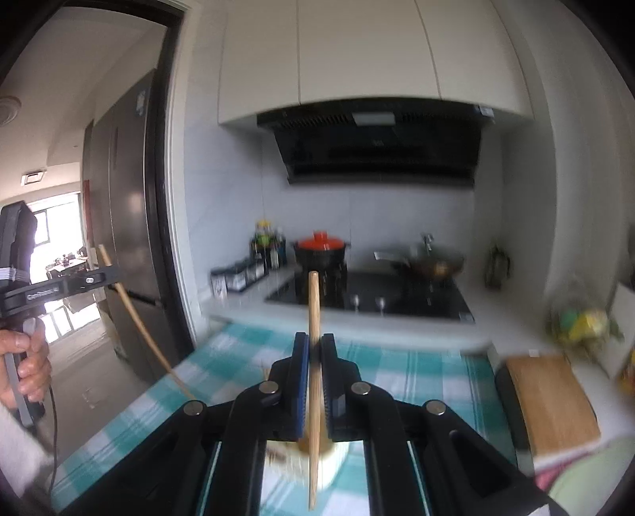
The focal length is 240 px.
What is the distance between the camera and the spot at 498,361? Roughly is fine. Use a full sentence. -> Seen from the camera, the spot at 498,361 lies at a depth of 48 centimeters.
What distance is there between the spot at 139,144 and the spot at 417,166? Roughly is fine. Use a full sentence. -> Going straight from the spot at 139,144 to the spot at 417,166 covers 119 centimeters.
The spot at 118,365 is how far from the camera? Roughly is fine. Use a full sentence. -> Seen from the camera, the spot at 118,365 lies at a depth of 153 centimeters.
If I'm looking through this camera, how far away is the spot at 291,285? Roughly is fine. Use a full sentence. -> From the look of it, the spot at 291,285 is 103 centimeters from the camera.
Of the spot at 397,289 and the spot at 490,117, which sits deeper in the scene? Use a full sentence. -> Between the spot at 397,289 and the spot at 490,117, the more distant from the lens is the spot at 397,289.
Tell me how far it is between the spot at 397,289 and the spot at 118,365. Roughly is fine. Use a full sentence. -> From the spot at 397,289 to the spot at 118,365 it is 226 centimeters.
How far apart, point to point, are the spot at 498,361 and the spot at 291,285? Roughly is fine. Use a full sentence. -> Measured point to point, the spot at 498,361 and the spot at 291,285 are 82 centimeters apart.
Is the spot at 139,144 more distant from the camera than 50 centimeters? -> yes
